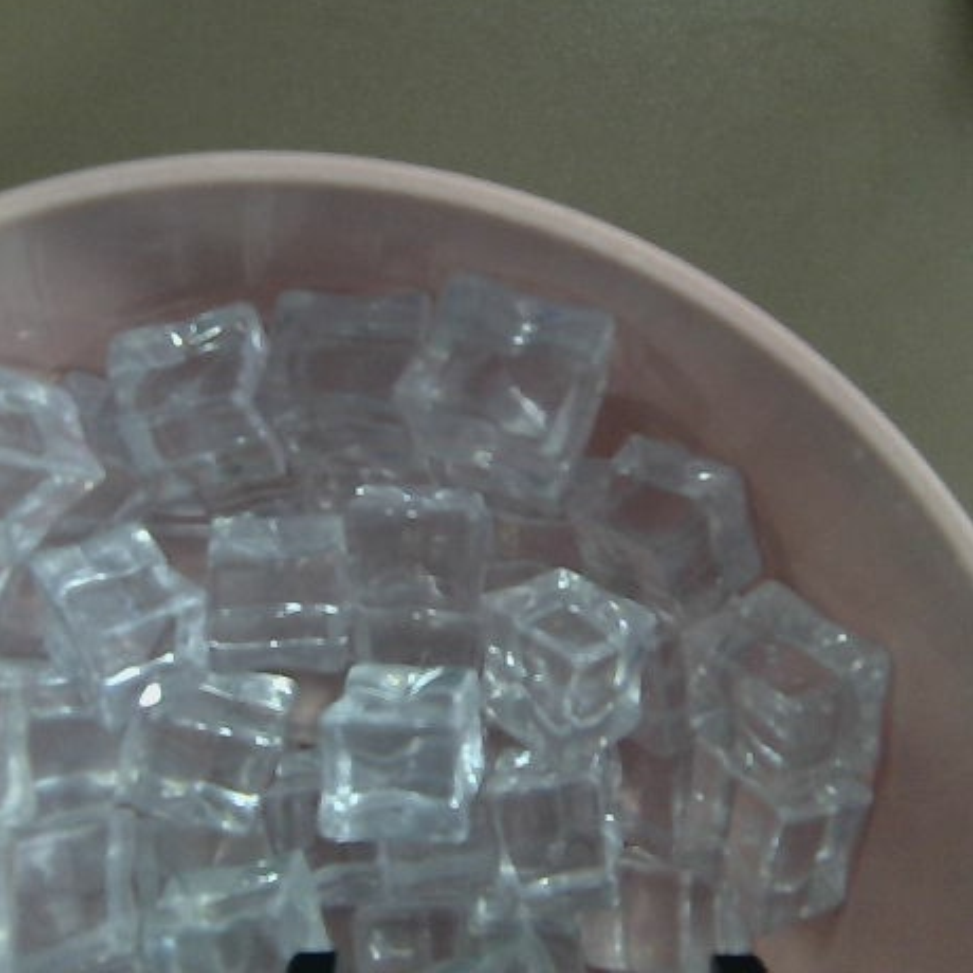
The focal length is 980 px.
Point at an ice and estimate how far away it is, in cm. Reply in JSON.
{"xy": [400, 745], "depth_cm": 15.8}
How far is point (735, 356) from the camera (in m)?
0.12
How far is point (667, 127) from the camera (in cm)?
20.7
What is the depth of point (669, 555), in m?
0.16
